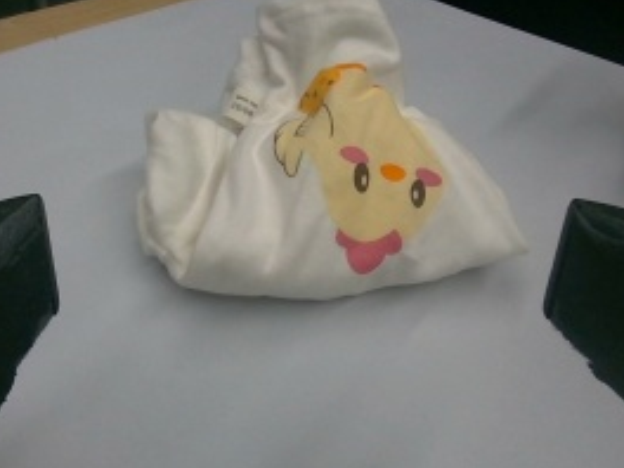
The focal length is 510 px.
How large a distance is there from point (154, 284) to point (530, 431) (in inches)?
7.31

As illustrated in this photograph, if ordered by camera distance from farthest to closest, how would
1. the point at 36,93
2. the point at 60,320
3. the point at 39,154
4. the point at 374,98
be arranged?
the point at 36,93, the point at 39,154, the point at 374,98, the point at 60,320

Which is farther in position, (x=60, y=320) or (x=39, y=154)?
(x=39, y=154)

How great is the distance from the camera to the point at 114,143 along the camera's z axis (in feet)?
1.066

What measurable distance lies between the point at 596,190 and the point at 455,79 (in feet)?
0.542

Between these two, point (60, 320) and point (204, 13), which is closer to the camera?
point (60, 320)

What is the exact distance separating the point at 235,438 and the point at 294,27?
215mm

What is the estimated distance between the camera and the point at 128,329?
22.8 centimetres

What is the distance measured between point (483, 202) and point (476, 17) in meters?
0.442

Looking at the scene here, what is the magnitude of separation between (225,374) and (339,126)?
0.409 ft

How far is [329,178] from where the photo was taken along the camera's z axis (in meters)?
0.234

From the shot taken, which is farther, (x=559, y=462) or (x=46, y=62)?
(x=46, y=62)

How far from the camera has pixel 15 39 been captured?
16.88 inches

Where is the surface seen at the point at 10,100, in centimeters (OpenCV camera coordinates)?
(-20.9, -9.3, 33.5)

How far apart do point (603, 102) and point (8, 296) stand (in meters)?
0.550

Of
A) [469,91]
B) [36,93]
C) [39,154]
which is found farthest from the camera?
[469,91]

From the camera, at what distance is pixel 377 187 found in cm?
24.2

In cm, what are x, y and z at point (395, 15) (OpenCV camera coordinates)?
(9.3, -24.6, 58.8)

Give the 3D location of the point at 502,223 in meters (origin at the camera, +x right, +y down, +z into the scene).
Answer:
(0.096, -0.005, 0.270)

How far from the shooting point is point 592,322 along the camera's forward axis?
83 millimetres

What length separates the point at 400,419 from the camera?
22.6 cm

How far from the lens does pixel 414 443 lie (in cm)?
21.9

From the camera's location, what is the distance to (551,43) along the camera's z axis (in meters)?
0.597
